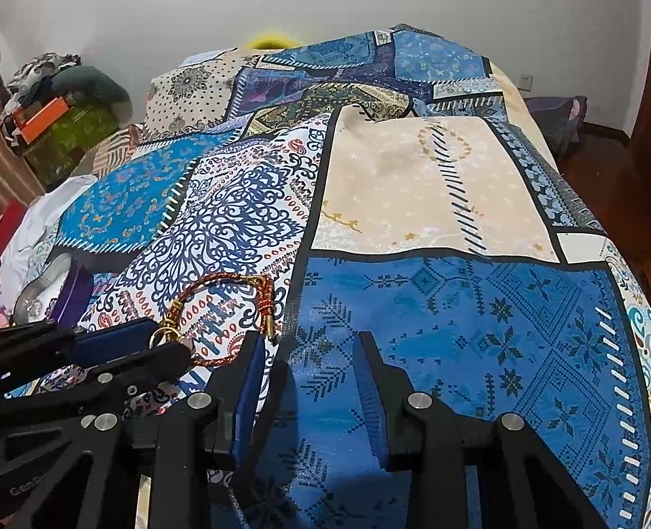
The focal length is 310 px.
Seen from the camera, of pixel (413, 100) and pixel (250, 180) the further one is pixel (413, 100).
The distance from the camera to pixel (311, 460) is 9.7 cm.
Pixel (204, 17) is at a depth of 103.3 cm.
